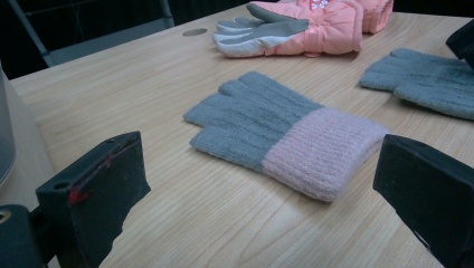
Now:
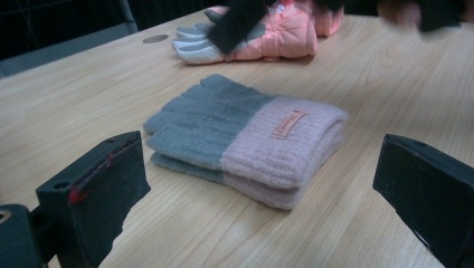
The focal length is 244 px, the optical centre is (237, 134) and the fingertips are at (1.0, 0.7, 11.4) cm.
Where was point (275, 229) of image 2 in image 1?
[318, 224]
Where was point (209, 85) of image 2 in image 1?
[247, 82]
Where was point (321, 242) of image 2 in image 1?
[367, 242]
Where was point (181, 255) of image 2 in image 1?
[222, 239]
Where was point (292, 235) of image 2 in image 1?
[335, 232]
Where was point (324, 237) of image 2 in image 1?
[371, 237]
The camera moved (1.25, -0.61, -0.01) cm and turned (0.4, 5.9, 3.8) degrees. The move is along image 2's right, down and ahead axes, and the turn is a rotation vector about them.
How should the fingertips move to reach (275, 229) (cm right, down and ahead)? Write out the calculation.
Same point in image 1: (318, 224)
Lens distortion: small
Without the rotation = (318, 224) rotated by (-0.4, -5.9, -3.8) degrees = (297, 219)
Parallax in x = 297 - 275 = 22 px
Pixels from centre = 297 - 237 = 60 px
Depth = (focal length * move right - pixels from centre * move ahead) / parallax = (244 * 1.25 - 60 * (-0.01)) / 22 = (305 - (-0.6)) / 22 = 305.6 / 22 = 13.9 cm
Right of the camera = (x - centre x) * depth / focal length = (275 - 237) * 13.9 / 244 = 2.2 cm
Down from the camera = (y - centre y) * depth / focal length = (229 - 134) * 13.9 / 244 = 5.4 cm
Offset = (right, down, depth) - fingertips = (2.2, 5.4, 13.9) - (1.0, 0.7, 11.4) = (1.2, 4.7, 2.5) cm
Would the fingertips close on that exact spot? no
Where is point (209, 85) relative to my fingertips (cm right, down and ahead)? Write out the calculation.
Same point in image 1: (247, 82)
Lens distortion: small
Without the rotation = (247, 82) rotated by (-0.4, -5.9, -3.8) degrees = (218, 84)
Parallax in x = 218 - 209 = 9 px, too small to triangulate
Depth by eye: about 24.0 cm
Right of the camera = (x - centre x) * depth / focal length = (209 - 237) * 24.0 / 244 = -2.8 cm
Down from the camera = (y - centre y) * depth / focal length = (85 - 134) * 24.0 / 244 = -4.8 cm
Offset = (right, down, depth) - fingertips = (-2.8, -4.8, 24.0) - (1.0, 0.7, 11.4) = (-3.8, -5.5, 12.6) cm
Would the fingertips close on that exact spot? no
